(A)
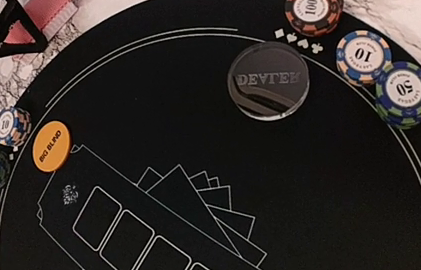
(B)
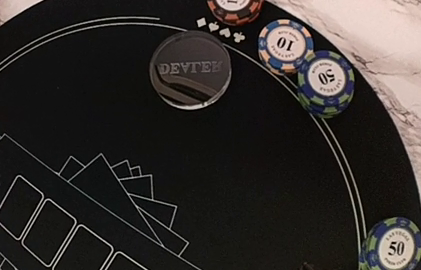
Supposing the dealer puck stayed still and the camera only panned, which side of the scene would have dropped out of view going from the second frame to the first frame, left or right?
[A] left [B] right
[B] right
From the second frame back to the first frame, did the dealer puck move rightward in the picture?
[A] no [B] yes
[B] yes
